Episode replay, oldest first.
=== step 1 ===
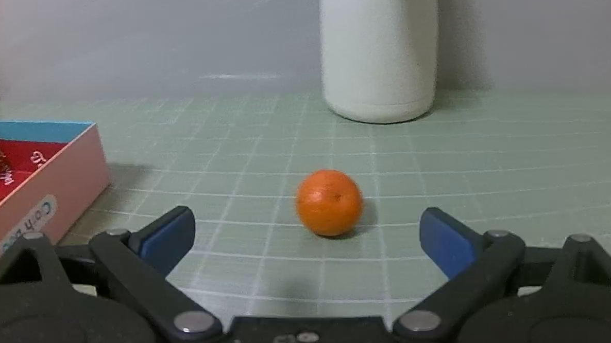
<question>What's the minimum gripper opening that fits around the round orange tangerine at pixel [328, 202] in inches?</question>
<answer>Roughly 1.7 inches.</answer>
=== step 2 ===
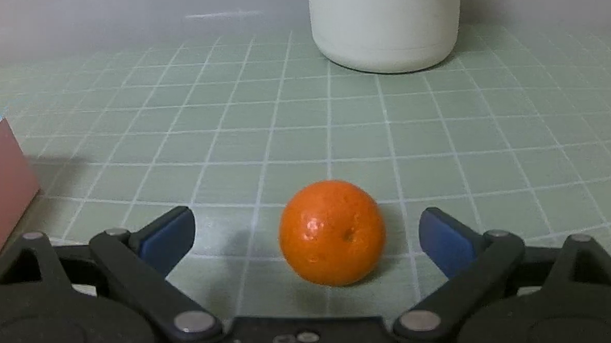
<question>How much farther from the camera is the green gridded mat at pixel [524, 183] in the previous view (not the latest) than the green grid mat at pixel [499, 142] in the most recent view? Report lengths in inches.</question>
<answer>2.4 inches.</answer>
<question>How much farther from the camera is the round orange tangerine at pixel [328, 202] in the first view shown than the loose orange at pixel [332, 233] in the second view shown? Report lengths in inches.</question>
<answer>3.7 inches.</answer>
